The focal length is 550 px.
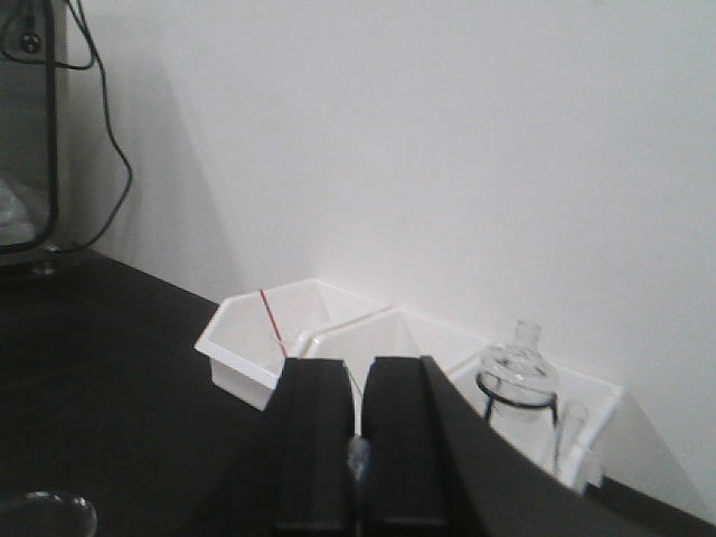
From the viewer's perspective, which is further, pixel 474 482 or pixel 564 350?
pixel 564 350

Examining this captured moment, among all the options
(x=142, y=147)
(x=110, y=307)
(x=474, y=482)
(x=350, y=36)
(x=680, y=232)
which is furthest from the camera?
(x=142, y=147)

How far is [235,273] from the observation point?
3.351 ft

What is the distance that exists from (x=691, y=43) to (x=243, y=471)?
0.655 meters

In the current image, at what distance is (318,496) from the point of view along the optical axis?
3.02 inches

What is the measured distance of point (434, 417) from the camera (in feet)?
0.305

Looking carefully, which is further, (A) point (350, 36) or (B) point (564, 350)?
(A) point (350, 36)

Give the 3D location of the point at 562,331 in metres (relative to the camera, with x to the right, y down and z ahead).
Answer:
(0.251, 0.100, 0.683)

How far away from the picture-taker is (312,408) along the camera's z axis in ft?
0.324

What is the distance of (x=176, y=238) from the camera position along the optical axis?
1.108 m

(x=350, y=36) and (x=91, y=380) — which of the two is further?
(x=350, y=36)

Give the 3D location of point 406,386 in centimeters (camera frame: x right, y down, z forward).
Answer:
(0.9, 2.5, 10.1)

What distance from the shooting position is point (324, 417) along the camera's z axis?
0.096 m

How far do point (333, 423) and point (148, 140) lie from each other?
113.0 cm

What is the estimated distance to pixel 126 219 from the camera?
1.195m

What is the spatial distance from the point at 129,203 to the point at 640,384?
1008mm

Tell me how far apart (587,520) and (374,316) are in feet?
2.315

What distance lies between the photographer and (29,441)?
1.942 ft

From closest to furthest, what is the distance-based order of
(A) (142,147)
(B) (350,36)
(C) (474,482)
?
(C) (474,482), (B) (350,36), (A) (142,147)

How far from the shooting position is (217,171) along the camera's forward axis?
39.83 inches

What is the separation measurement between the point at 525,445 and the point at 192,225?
0.746m

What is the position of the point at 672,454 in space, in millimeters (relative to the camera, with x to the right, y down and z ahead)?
(352, 229, 623)

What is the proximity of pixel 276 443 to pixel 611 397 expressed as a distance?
61.2 cm
